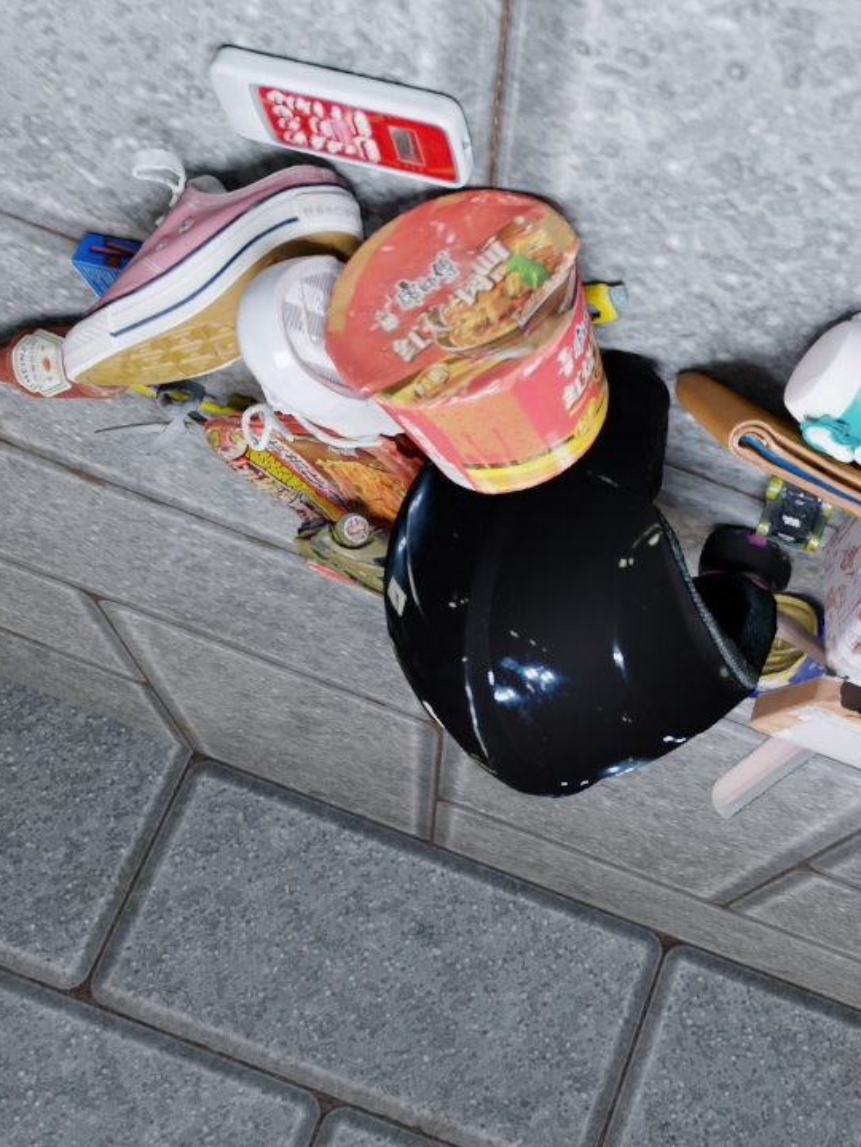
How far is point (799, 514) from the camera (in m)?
0.902
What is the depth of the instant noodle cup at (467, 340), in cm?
77.4
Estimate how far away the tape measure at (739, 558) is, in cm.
103.2
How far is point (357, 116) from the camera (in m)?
0.722
